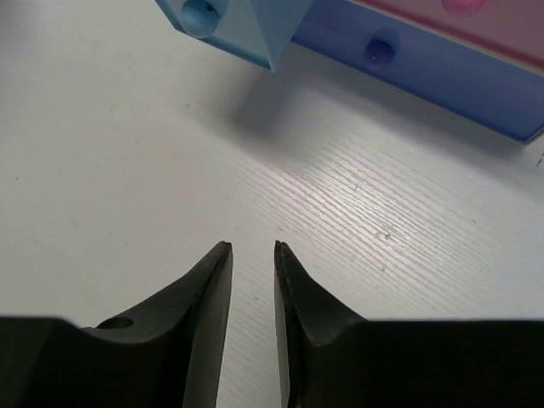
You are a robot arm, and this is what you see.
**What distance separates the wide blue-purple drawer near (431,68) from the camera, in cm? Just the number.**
25.3

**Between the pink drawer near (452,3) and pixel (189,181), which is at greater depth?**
pixel (189,181)

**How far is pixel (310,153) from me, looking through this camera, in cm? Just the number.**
29.9

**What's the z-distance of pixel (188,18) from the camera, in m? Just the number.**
0.197

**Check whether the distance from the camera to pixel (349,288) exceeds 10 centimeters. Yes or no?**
Yes.

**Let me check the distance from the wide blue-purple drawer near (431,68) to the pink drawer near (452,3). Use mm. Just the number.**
81

